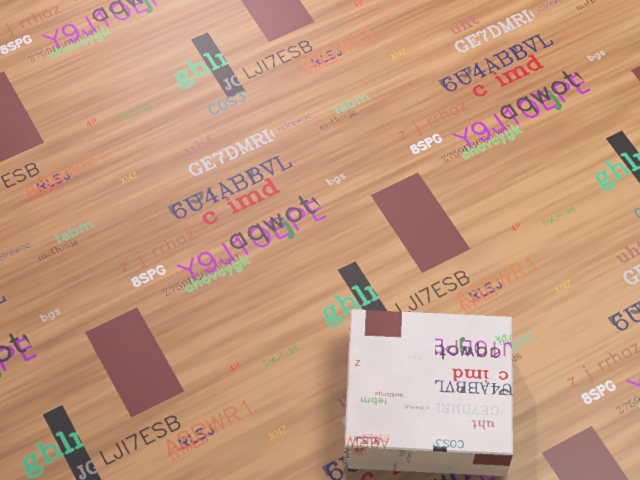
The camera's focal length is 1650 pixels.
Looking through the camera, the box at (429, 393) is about 80.0 centimeters away.
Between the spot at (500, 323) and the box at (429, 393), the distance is 5.3 centimeters.
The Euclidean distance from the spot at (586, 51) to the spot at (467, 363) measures 22.4 centimeters.
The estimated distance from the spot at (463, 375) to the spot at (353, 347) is 5.5 centimeters.
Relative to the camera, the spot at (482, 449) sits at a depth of 78.6 centimeters.
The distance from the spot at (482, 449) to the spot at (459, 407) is 2.4 centimeters.
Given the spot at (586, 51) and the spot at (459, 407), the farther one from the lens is the spot at (586, 51).
